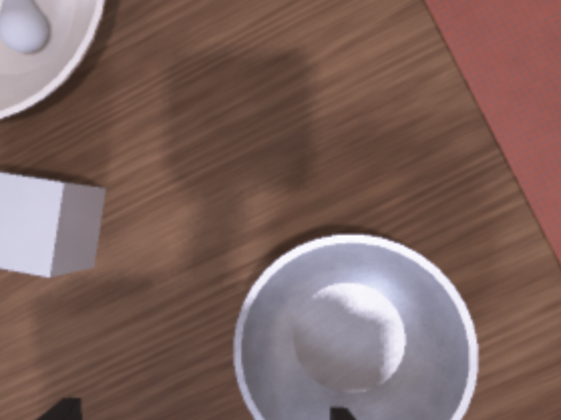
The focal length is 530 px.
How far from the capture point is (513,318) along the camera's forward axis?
0.790 ft

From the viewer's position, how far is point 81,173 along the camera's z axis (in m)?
0.256

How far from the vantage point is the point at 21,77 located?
253 millimetres

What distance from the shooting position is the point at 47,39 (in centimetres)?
25.4

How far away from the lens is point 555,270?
0.787 ft

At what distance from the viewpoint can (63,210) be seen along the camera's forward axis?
8.47 inches

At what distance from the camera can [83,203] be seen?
0.764 feet

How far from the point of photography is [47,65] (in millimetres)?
252
